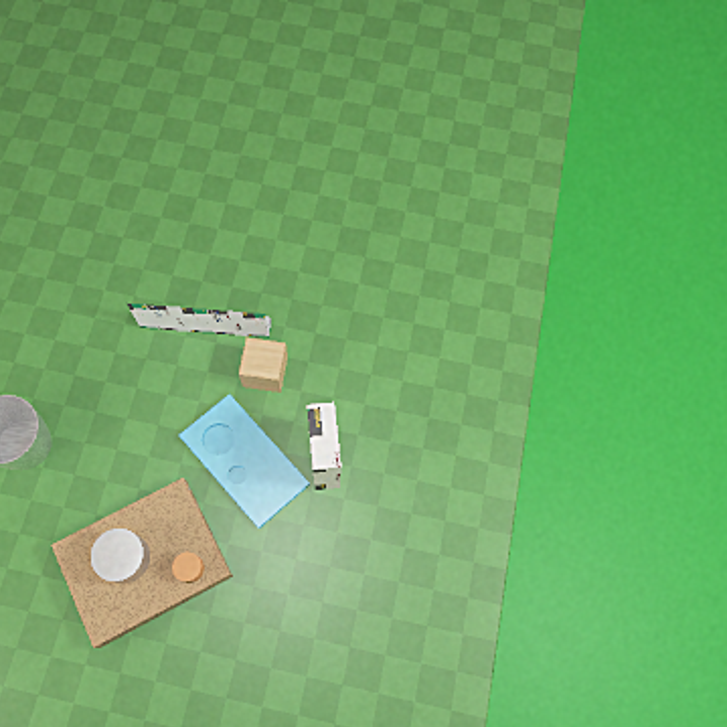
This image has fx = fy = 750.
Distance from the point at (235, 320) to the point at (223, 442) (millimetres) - 142 mm
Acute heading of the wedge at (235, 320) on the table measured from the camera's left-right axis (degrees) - 4 deg
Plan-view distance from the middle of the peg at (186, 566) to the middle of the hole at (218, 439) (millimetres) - 149 mm
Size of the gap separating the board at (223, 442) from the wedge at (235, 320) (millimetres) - 79 mm
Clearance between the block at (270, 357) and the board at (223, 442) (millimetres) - 18 mm
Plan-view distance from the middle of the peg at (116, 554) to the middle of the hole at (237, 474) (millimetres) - 148 mm
